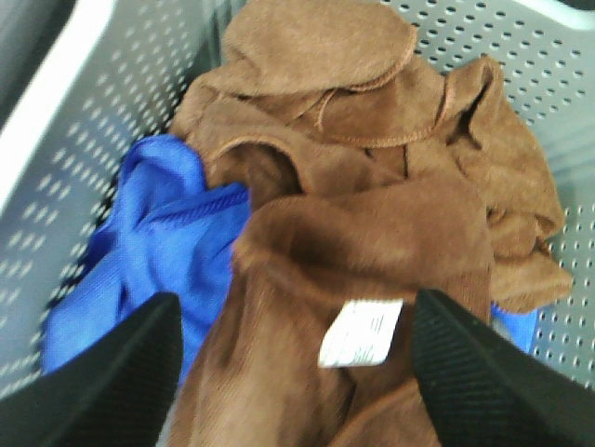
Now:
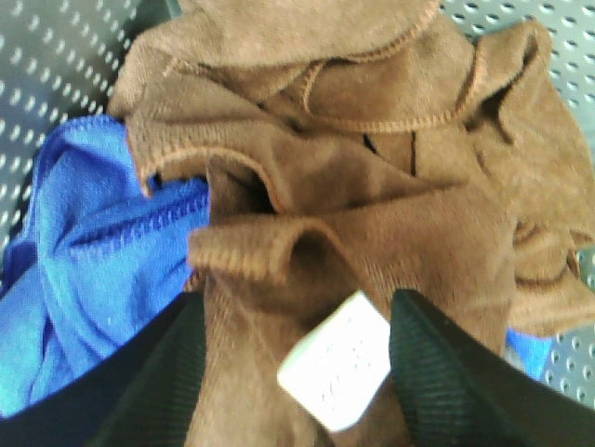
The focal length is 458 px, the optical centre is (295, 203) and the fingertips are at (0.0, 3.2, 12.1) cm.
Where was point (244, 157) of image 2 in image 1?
[282, 142]
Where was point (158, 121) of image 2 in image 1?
[220, 123]
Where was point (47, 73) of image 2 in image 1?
[123, 108]
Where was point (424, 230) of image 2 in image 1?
[415, 206]
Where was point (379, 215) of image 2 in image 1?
[381, 195]
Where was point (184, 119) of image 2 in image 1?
[237, 123]
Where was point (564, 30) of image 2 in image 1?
[510, 62]
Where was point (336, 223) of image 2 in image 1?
[348, 201]
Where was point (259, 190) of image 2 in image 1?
[287, 184]
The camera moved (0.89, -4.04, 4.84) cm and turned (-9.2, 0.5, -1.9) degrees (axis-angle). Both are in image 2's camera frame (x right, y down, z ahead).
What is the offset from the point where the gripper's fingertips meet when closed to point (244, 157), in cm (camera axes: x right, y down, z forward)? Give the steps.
In image 1: (282, 142)
Lens distortion: small
Without the rotation = (282, 142) rotated by (9.2, -0.5, 1.9) degrees = (281, 64)
Parallax in y = 64 - 157 = -93 px
Pixels from centre = 64 - 203 = -139 px
Depth = (focal length × move down - pixels from centre × move ahead) / parallax = (458 × (-4.04) - (-139) × 4.84) / (-93) = (-1850.32 - (-672.76)) / (-93) = -1177.56 / (-93) = 12.7 cm
Right of the camera = (x - centre x) × depth / focal length = (244 - 295) × 12.7 / 458 = -1.4 cm
Down from the camera = (y - centre y) × depth / focal length = (157 - 203) × 12.7 / 458 = -1.3 cm
Offset = (right, down, depth) - fingertips = (-1.4, -1.3, 12.7) - (0.0, 3.2, 12.1) = (-1.4, -4.5, 0.6) cm
Between the fingers? no
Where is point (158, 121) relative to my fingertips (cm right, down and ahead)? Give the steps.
In image 1: (220, 123)
Lens distortion: small
Without the rotation = (220, 123) rotated by (9.2, -0.5, 1.9) degrees = (217, 41)
Parallax in y = 41 - 121 = -80 px
Pixels from centre = 41 - 203 = -162 px
Depth = (focal length × move down - pixels from centre × move ahead) / parallax = (458 × (-4.04) - (-162) × 4.84) / (-80) = (-1850.32 - (-784.08)) / (-80) = -1066.24 / (-80) = 13.3 cm
Right of the camera = (x - centre x) × depth / focal length = (158 - 295) × 13.3 / 458 = -4.0 cm
Down from the camera = (y - centre y) × depth / focal length = (121 - 203) × 13.3 / 458 = -2.4 cm
Offset = (right, down, depth) - fingertips = (-4.0, -2.4, 13.3) - (0.0, 3.2, 12.1) = (-4.0, -5.6, 1.2) cm
Between the fingers? no
